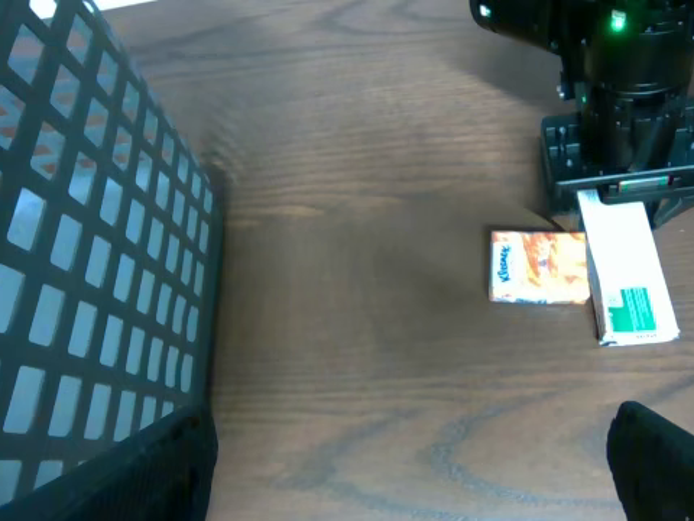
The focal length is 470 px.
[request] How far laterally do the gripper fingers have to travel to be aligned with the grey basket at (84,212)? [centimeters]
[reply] left 16.6 centimetres
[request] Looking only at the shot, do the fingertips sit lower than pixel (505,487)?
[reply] no
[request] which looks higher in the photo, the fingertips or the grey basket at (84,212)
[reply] the grey basket at (84,212)
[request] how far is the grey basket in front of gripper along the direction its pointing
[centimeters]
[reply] 15.3 centimetres
